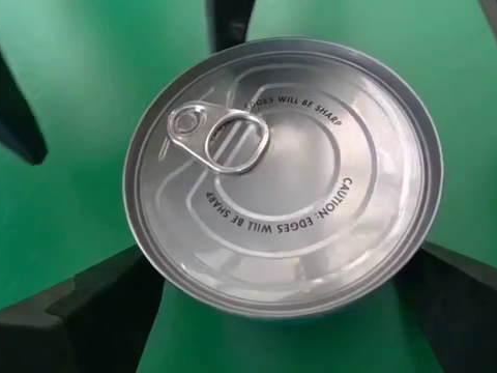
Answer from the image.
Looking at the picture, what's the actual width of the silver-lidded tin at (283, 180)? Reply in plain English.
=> Approximately 0.079 metres.
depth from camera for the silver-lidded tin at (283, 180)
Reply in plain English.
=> Around 0.085 metres.
